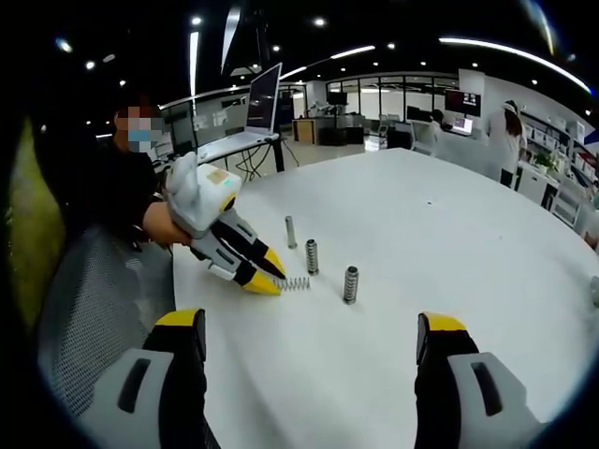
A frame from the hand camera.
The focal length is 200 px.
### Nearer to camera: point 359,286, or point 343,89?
Point 359,286.

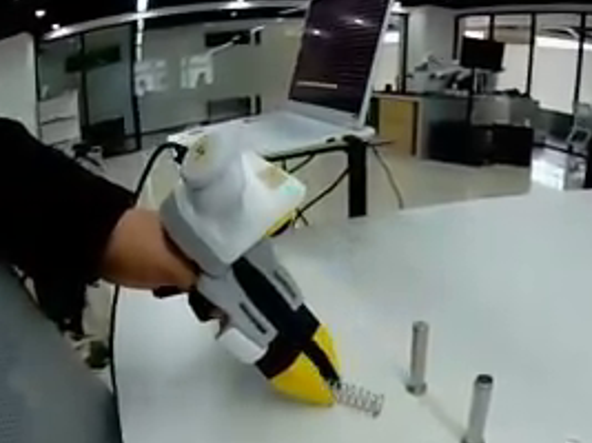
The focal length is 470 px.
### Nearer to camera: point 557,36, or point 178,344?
Point 178,344.

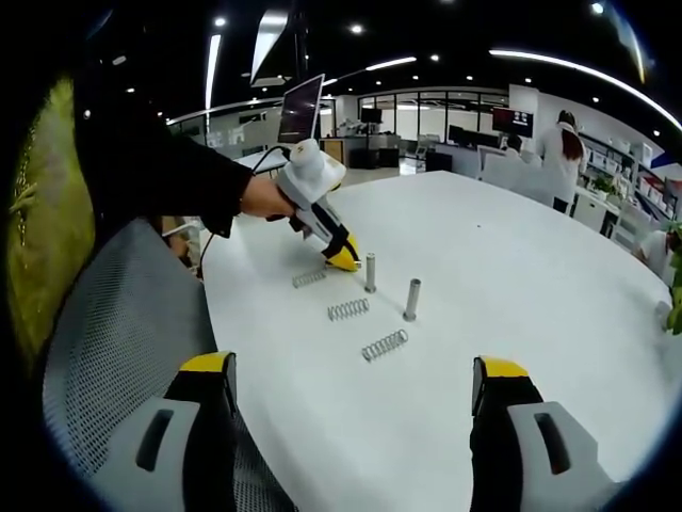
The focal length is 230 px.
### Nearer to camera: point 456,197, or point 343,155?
Point 456,197.

